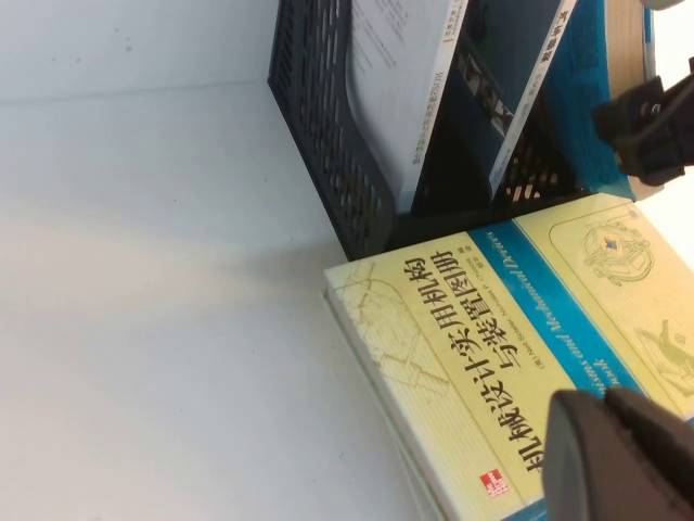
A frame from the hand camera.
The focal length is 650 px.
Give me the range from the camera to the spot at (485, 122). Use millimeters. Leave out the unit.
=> 477
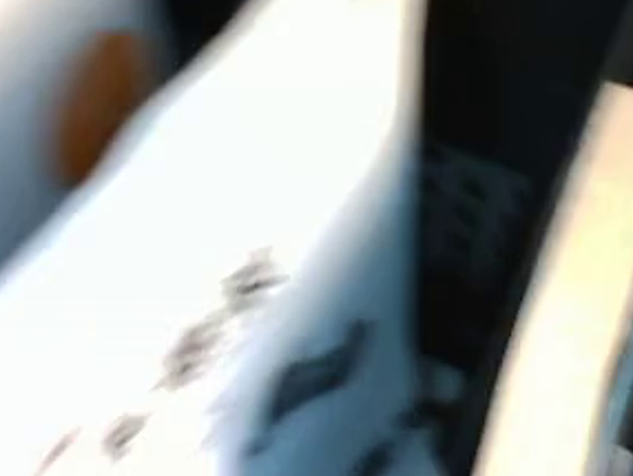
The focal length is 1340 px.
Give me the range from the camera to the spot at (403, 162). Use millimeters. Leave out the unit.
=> 378
